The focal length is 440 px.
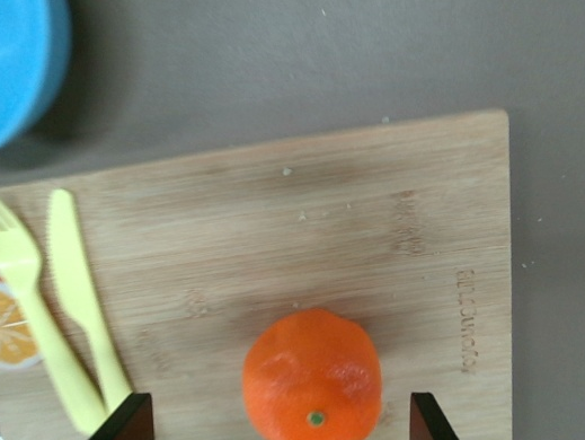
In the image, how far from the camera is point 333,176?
0.227 meters

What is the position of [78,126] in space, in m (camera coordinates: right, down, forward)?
(-0.114, -0.049, 0.238)

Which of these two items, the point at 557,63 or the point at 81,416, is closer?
the point at 557,63

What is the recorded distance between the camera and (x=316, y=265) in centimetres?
24.0

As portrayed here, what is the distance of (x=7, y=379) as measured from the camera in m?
0.266

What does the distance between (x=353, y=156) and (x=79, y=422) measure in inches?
9.06

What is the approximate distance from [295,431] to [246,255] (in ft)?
0.305

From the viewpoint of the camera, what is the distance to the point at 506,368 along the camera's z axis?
25.3 cm

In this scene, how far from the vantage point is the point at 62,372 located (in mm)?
257

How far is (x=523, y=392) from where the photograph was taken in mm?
271

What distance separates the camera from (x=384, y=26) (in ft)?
0.721

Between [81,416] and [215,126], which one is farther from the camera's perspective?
[81,416]

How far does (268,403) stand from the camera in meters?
0.202

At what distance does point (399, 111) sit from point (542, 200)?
0.316ft

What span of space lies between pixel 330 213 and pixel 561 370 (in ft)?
0.603

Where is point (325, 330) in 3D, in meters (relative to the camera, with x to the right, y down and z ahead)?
(0.016, 0.055, 0.215)

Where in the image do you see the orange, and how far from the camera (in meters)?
(311, 381), 0.197 meters
